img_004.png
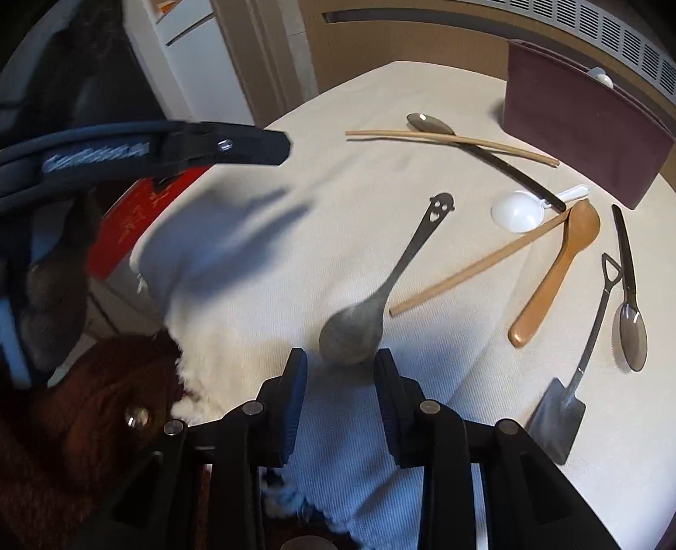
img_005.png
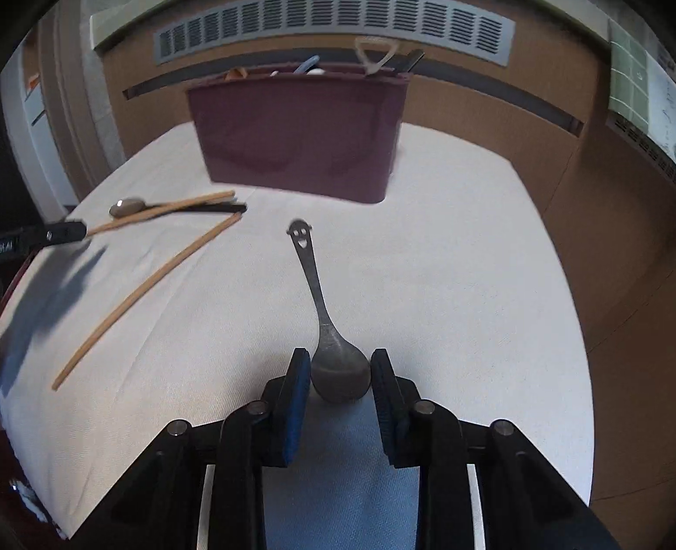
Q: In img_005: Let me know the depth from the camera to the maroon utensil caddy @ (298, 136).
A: 18.2 cm
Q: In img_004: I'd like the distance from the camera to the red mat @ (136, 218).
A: 112.9 cm
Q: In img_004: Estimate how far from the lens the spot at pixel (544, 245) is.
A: 13.8 cm
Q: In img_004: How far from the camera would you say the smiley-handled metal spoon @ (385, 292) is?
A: 14.2 cm
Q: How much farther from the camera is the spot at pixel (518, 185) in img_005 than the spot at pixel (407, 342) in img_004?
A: 14.6 cm
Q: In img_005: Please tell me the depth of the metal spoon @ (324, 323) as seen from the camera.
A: 14.3 cm
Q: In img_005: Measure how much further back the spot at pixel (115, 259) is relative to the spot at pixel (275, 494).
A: 8.6 cm
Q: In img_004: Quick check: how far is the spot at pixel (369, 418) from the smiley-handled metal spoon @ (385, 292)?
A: 6.6 cm
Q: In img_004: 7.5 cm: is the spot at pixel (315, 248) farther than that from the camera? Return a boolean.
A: true
